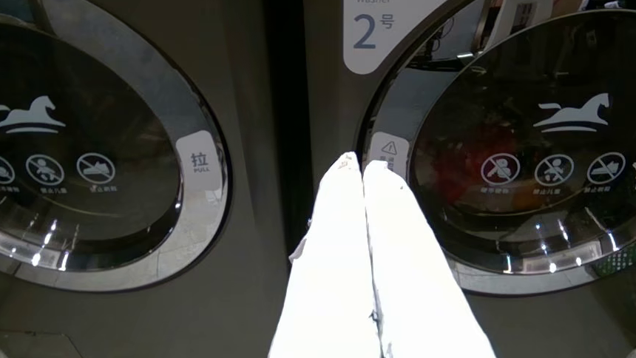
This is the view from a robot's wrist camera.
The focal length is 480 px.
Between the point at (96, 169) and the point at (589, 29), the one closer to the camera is the point at (589, 29).
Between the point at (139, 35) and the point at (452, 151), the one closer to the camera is the point at (139, 35).
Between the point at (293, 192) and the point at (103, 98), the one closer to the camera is the point at (103, 98).
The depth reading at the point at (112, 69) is 24.8 in.
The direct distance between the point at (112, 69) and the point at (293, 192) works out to 13.3 in.
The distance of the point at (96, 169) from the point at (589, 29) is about 27.1 in.
